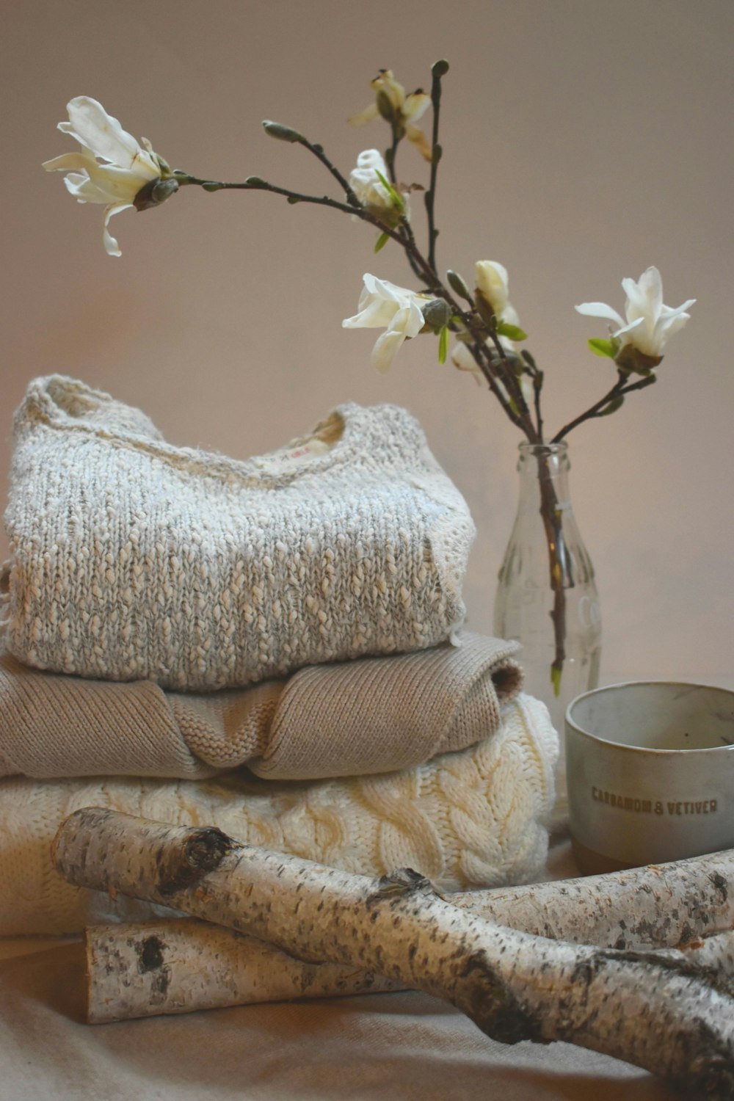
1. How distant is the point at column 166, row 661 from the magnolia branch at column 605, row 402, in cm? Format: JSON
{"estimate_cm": 29.5}
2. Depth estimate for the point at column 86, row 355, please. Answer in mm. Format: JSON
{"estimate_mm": 965}
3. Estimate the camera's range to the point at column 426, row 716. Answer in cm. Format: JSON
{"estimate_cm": 68.7}
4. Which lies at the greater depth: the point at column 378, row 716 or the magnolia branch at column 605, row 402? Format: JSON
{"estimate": "magnolia branch at column 605, row 402"}
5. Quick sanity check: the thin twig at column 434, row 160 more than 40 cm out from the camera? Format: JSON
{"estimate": true}
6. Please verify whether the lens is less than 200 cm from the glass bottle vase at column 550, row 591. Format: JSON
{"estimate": true}
